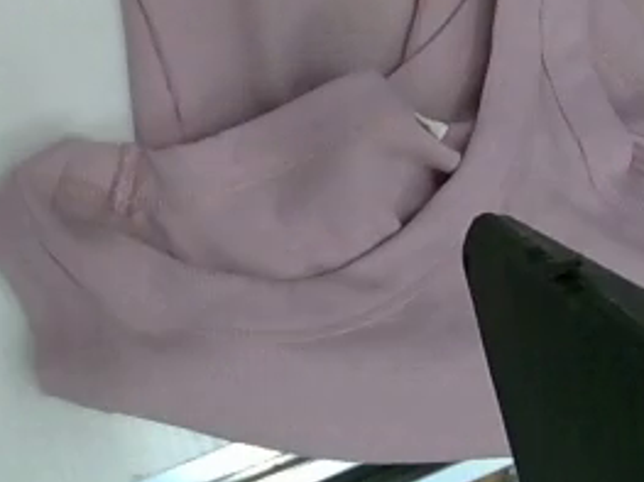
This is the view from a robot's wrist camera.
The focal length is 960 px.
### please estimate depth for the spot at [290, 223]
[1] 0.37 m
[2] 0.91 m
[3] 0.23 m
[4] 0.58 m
1

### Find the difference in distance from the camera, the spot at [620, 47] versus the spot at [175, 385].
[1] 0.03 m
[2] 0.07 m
2

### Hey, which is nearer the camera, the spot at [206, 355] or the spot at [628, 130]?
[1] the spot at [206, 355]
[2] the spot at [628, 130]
1

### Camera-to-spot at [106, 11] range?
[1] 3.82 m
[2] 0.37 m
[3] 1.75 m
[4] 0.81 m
2

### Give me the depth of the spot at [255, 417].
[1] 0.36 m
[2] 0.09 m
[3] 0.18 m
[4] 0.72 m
1

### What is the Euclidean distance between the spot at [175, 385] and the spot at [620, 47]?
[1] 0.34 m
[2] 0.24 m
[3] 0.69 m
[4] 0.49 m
2

